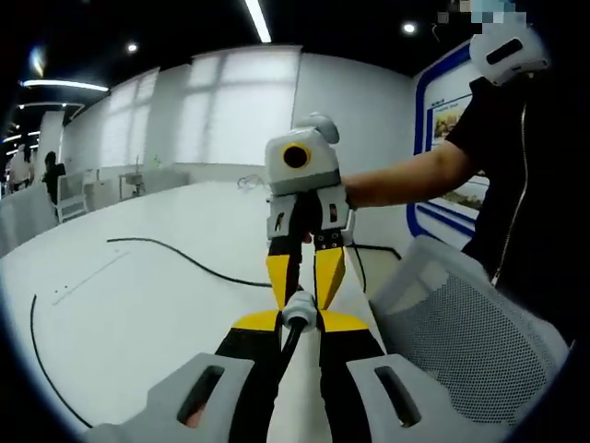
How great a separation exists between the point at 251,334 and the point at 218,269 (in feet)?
1.161

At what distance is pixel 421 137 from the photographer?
192.2 cm

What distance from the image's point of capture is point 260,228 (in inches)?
27.05

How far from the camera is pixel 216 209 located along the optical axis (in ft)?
2.878

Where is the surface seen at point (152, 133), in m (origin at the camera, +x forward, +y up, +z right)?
(2.232, 1.442, -2.325)

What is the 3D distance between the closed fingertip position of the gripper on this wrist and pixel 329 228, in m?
0.082

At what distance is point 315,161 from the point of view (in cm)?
19.0

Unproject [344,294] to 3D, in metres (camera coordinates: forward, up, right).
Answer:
(0.356, -0.139, 0.091)

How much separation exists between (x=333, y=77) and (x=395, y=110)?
36.29 inches

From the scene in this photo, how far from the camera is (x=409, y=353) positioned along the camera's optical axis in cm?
19.9

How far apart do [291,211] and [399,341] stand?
253 mm

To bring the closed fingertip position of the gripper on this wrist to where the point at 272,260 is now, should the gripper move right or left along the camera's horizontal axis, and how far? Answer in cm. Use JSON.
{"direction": "left", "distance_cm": 2.5}

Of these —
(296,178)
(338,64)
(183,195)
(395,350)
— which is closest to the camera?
(296,178)

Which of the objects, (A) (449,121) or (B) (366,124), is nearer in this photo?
(A) (449,121)

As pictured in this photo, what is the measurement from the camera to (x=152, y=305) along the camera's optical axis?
240mm

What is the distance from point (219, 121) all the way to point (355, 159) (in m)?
1.857

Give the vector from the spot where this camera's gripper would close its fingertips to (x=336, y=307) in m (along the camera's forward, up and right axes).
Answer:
(0.202, -0.090, 0.064)

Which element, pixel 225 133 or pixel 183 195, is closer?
pixel 183 195

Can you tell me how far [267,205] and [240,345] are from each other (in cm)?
102.7

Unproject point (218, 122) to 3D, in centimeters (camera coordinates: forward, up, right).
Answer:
(221.9, 136.1, -107.5)

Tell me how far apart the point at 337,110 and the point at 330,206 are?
95.86 inches

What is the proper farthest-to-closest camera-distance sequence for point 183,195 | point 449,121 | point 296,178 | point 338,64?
point 338,64, point 449,121, point 183,195, point 296,178

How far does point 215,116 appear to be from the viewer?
219.8 centimetres

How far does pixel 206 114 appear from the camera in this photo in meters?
2.187

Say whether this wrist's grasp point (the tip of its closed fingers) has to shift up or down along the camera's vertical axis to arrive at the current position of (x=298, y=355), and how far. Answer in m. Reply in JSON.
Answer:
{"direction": "down", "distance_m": 0.114}

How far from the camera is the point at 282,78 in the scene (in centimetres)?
204.9

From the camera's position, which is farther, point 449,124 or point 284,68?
point 284,68
